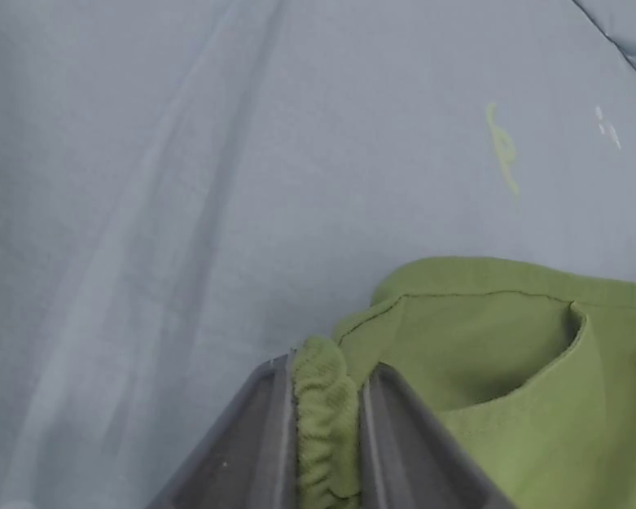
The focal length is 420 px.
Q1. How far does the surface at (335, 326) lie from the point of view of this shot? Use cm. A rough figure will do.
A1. 12

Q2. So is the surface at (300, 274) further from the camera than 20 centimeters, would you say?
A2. no

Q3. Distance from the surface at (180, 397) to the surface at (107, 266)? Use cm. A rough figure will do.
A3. 3

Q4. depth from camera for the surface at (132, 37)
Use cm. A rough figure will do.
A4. 10

